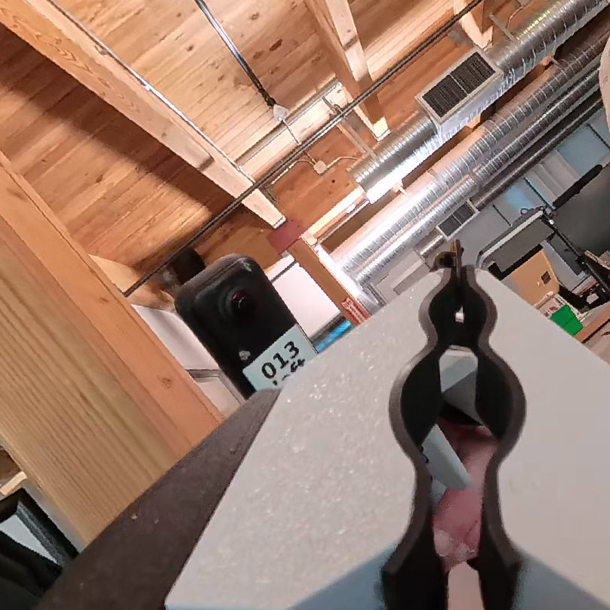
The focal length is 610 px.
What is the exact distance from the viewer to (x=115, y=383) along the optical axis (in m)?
0.828

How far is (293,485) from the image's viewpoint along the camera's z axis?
0.080 meters

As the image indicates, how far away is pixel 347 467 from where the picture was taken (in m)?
0.081

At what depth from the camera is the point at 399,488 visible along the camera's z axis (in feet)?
0.248

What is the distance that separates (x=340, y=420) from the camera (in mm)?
89

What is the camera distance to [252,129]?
5076mm
